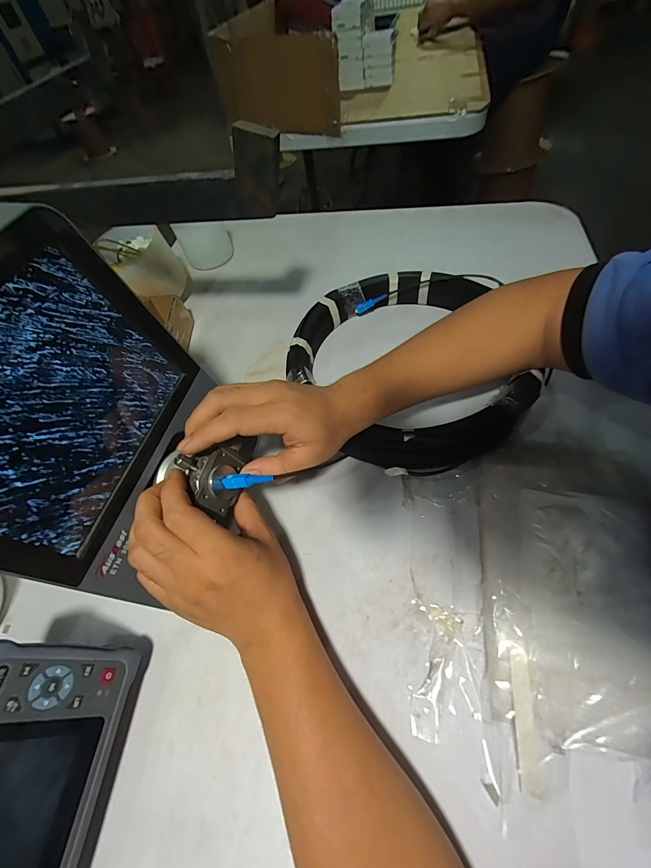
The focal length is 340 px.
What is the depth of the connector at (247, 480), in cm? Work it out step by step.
Edge pixels: (220, 481), (275, 479)
Actual size: about 4.2 cm
Apparent size = sqrt((275 - 220)^2 + (481 - 479)^2) = 55 px
Depth = focal length * actual size / apparent size = 340 * 4.2 / 55 = 26.0 cm
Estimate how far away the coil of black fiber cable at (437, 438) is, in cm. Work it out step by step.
Edge pixels: (285, 373), (550, 373)
Actual size: about 32.5 cm
Apparent size = 550 - 285 = 265 px
Depth = focal length * actual size / apparent size = 340 * 32.5 / 265 = 41.7 cm
